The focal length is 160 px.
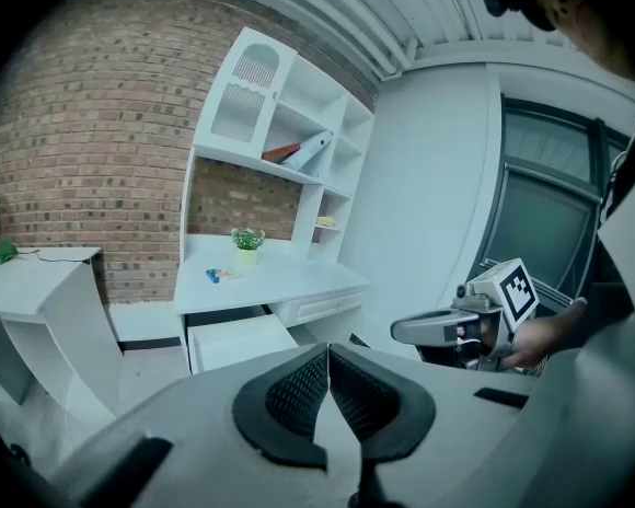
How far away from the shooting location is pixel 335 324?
1.242 m

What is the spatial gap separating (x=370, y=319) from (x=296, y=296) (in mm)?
930

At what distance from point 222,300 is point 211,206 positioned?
686 millimetres

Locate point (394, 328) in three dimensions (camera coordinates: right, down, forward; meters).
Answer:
(0.094, 0.091, 0.178)

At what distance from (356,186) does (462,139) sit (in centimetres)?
85.9

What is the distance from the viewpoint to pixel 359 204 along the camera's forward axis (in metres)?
1.416

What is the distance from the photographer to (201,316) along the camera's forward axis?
0.635 m

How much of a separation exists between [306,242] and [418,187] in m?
0.903

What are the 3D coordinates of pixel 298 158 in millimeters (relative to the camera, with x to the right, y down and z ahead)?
(-107, -519, 832)

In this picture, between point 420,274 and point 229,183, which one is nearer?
point 229,183

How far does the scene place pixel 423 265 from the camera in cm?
102.1

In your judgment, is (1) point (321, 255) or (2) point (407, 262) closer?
(2) point (407, 262)

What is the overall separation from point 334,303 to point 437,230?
0.841 meters

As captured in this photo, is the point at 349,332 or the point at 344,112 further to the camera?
the point at 349,332

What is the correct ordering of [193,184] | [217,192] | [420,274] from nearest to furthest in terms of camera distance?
[193,184] → [217,192] → [420,274]

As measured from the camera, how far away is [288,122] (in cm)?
82.7

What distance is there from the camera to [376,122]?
129.2 centimetres

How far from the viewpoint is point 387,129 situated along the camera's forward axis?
1.213 m

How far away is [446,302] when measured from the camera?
35.12 inches

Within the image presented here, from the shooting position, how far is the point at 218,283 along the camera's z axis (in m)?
0.588

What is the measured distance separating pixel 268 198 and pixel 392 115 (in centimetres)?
132.3

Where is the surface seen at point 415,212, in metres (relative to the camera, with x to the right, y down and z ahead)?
(0.699, -0.303, 1.066)

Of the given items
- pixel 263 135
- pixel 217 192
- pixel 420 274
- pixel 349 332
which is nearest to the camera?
pixel 263 135
